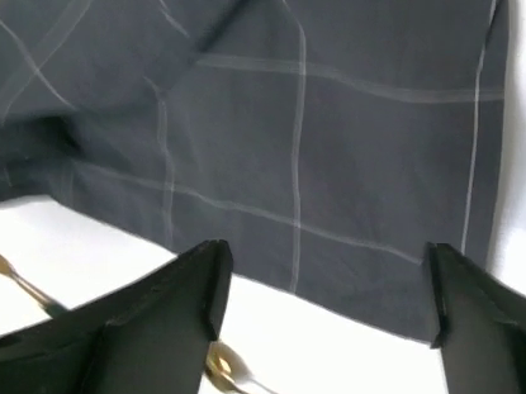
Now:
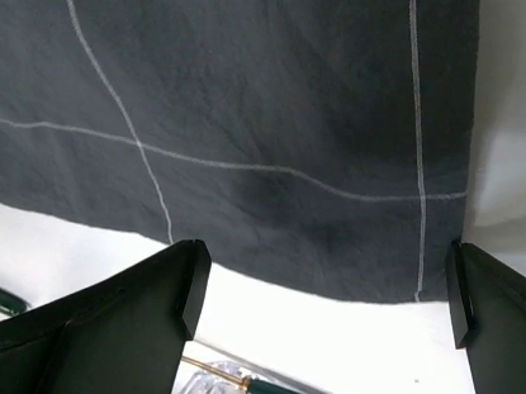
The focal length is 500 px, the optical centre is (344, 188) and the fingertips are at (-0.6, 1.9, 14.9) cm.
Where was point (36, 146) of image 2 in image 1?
[222, 220]
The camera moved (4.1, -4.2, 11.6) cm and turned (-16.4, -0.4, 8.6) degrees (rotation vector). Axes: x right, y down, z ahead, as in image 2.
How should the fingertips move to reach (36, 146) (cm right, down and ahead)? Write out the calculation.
In image 1: (222, 220)
Lens distortion: small
Without the rotation = (222, 220) rotated by (16.4, 0.4, -8.6) degrees = (219, 94)
Shift in x = 219 - 36 = 183 px
Pixels from centre = 219 - 344 = -125 px
Depth = (focal length × move right - pixels from centre × move ahead) / shift = (500 × 4.1 - (-125) × 11.6) / 183 = (2050 - (-1450)) / 183 = 3500 / 183 = 19.1 cm
Right of the camera ≈ -12.0 cm
Down from the camera ≈ -1.7 cm
Offset = (right, down, depth) - fingertips = (-12.0, -1.7, 19.1) - (-0.6, 1.9, 14.9) = (-11.4, -3.6, 4.2) cm
Between the fingers? no
